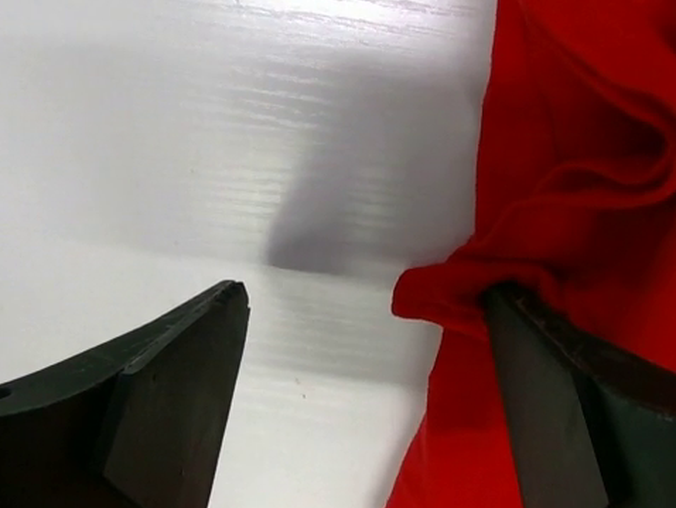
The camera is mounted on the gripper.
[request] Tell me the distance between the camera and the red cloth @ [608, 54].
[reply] Looking through the camera, the red cloth @ [608, 54] is about 9.9 cm away.
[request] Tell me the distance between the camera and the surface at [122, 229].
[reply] Looking through the camera, the surface at [122, 229] is about 16.9 cm away.
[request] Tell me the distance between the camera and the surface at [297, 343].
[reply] Looking through the camera, the surface at [297, 343] is about 17.2 cm away.
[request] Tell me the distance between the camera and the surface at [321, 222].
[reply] Looking through the camera, the surface at [321, 222] is about 14.7 cm away.
